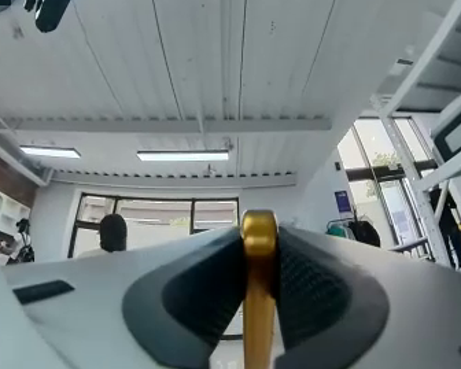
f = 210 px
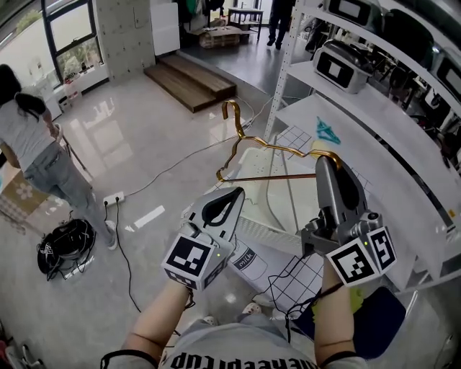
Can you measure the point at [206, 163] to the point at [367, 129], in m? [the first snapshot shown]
roughly 4.09 m
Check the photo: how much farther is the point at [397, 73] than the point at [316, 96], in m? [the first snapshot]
Depth difference is 1.26 m.
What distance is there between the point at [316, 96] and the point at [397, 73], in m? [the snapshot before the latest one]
Best guess: 3.37 m.
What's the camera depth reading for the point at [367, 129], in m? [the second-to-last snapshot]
That's 4.46 m.
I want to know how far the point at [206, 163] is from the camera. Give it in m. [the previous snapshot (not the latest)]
Somewhere near 3.48 m.
